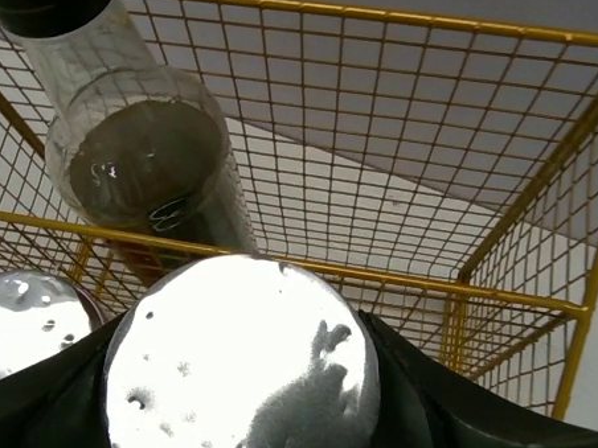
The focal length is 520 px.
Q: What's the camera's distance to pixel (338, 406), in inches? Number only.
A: 3.8
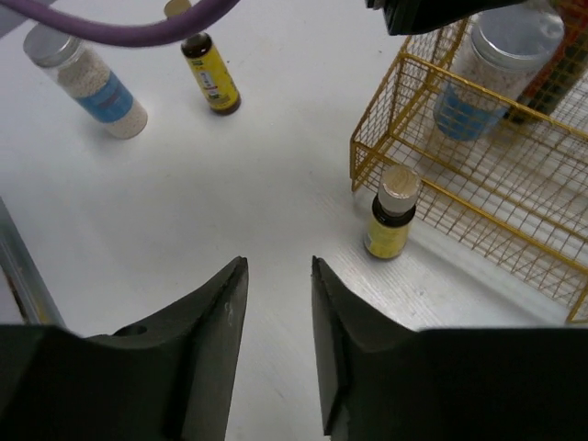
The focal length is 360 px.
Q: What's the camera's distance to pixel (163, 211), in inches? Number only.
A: 17.9
